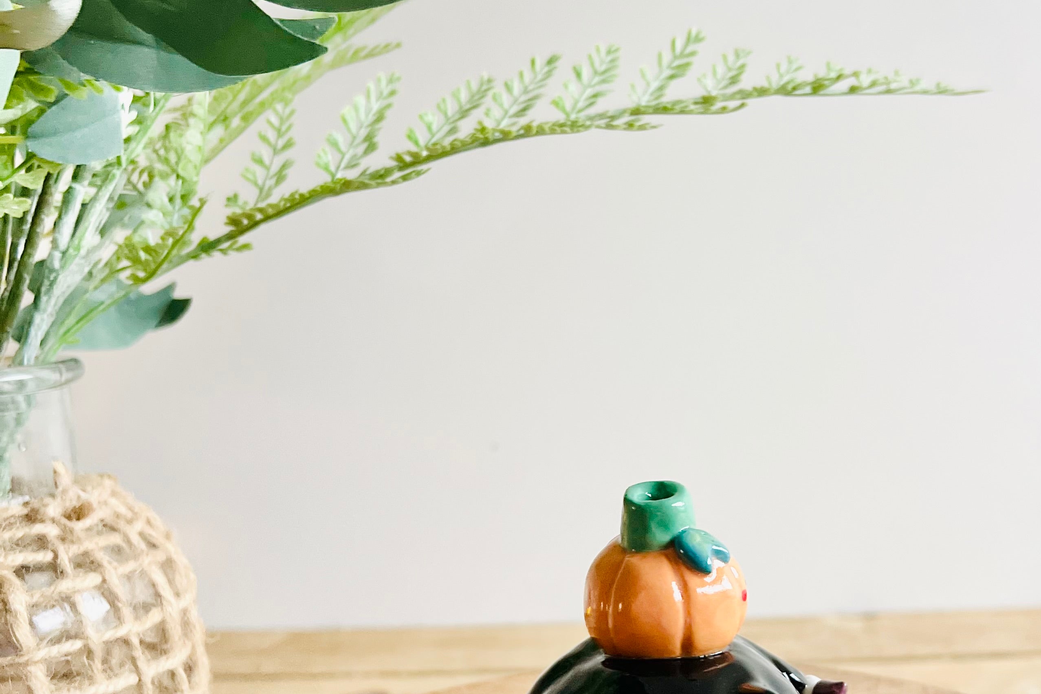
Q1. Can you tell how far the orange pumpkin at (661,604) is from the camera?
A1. Around 39.9 centimeters.

